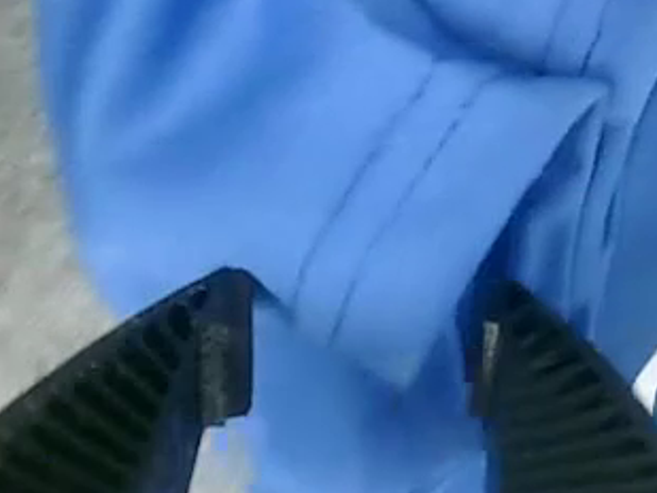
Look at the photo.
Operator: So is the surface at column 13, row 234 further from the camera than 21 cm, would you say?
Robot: No
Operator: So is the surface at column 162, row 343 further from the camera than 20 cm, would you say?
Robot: No
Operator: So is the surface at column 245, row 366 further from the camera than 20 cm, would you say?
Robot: No
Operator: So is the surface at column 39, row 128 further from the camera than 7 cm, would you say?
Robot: Yes
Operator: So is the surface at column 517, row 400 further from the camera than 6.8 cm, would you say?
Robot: Yes
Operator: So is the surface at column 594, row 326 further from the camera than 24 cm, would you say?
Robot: No
